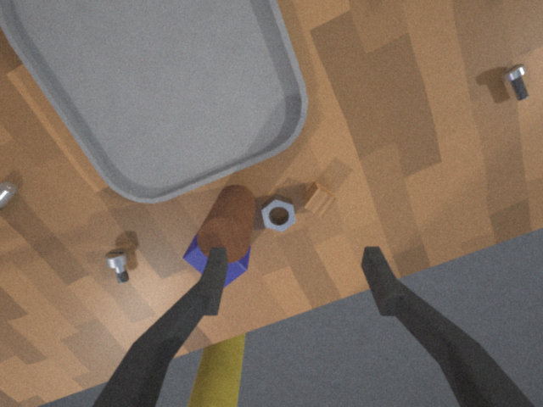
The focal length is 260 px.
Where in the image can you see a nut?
(276,221)

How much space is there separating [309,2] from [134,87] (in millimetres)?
166

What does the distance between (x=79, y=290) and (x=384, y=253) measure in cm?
37.0

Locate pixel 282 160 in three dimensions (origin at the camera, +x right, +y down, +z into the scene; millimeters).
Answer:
(11, -43, 263)

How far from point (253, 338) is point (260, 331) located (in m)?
0.061

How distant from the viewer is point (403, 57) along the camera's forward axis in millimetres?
229

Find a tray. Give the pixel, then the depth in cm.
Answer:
[164, 85], 23.5 cm

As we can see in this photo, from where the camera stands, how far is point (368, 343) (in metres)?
1.257

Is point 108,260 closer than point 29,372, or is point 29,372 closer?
point 108,260

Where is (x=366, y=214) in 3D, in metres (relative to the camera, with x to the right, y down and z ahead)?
(0.102, 0.012, 0.285)

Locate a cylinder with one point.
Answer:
(229, 223)

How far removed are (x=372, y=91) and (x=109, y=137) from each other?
9.83 inches

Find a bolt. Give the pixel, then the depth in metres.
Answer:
(118, 263), 0.285 metres

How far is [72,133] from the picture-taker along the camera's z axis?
244 mm

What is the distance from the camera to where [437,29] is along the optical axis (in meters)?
0.221

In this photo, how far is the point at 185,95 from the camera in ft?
0.782

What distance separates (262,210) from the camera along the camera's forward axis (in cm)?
26.5

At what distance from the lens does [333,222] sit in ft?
0.946

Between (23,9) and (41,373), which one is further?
(41,373)

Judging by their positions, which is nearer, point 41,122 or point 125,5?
point 125,5

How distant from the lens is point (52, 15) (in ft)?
0.711
